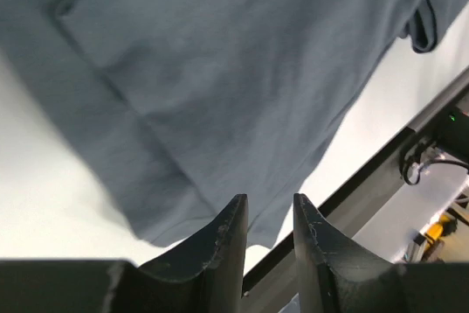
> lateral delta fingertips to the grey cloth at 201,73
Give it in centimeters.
left by 3.5 centimeters
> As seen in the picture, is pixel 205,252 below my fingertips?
yes
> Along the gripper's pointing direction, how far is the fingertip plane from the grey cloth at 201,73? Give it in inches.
approximately 2.7 inches
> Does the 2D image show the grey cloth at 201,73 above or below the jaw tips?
above
